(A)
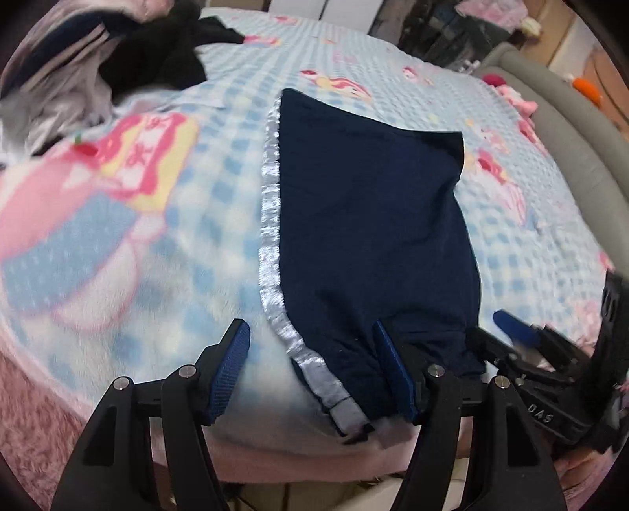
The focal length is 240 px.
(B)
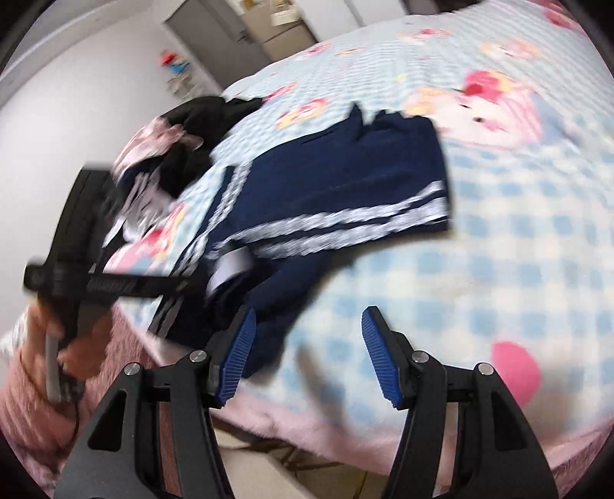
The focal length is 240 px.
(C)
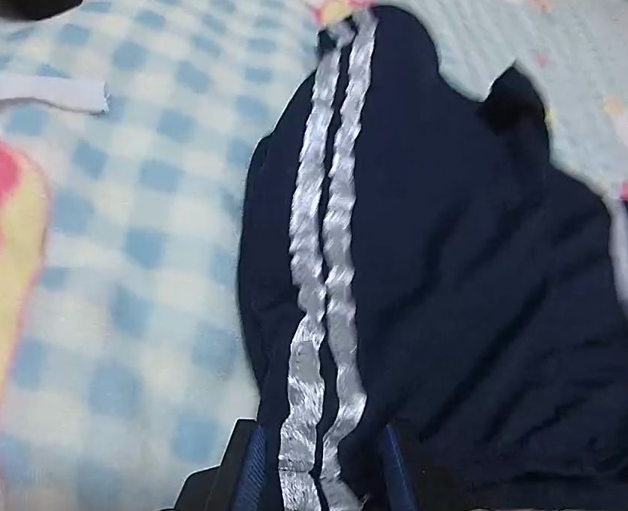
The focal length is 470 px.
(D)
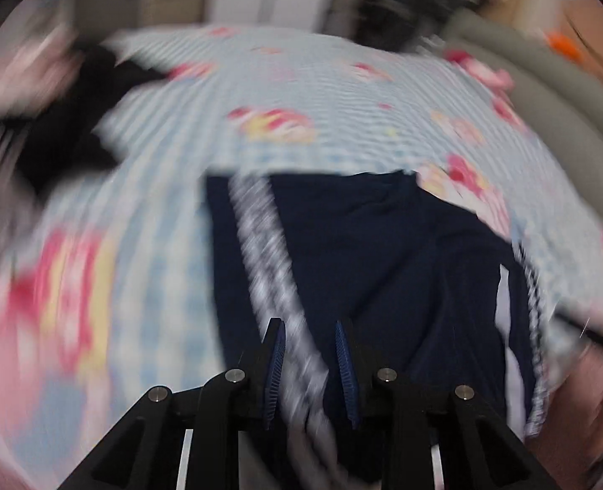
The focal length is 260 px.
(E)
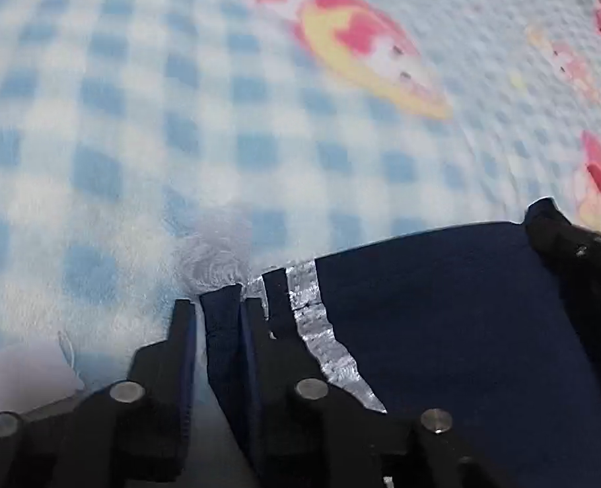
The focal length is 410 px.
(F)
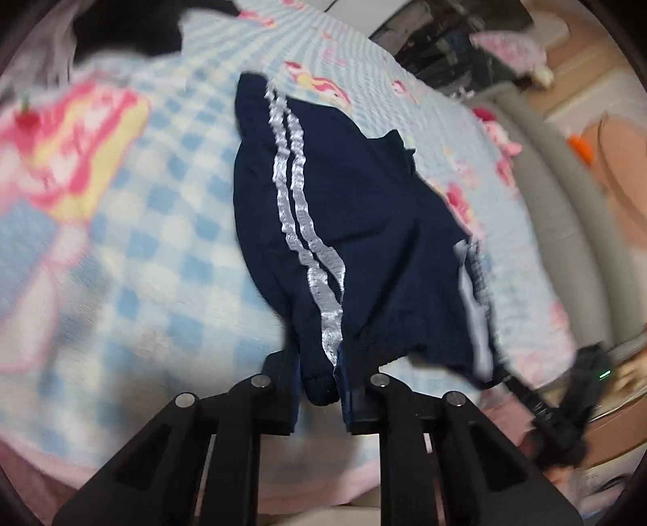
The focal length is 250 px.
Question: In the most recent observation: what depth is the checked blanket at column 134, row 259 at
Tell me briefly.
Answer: Roughly 3.5 inches.

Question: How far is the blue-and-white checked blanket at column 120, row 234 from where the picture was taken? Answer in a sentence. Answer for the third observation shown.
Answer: Its depth is about 5.6 inches.

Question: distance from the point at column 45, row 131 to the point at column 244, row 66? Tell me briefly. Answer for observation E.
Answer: Just about 3.4 inches.

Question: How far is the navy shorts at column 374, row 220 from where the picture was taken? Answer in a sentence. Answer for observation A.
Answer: Its depth is about 6.3 inches.

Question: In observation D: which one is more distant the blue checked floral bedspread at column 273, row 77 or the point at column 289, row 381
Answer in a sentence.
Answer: The blue checked floral bedspread at column 273, row 77 is more distant.

